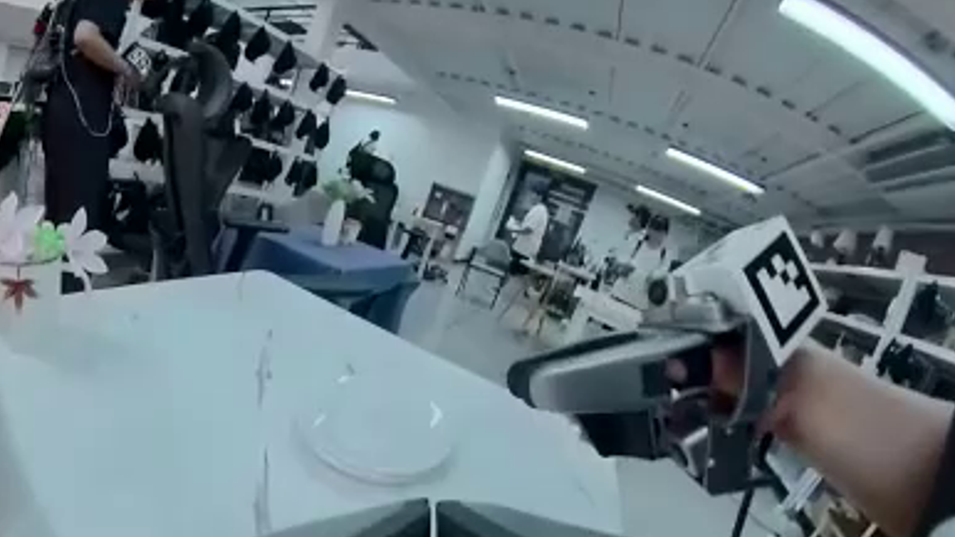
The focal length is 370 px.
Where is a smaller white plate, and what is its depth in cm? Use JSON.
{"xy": [372, 429], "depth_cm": 37.7}
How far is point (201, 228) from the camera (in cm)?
71.6
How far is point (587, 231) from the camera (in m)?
4.768
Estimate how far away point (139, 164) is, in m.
1.986
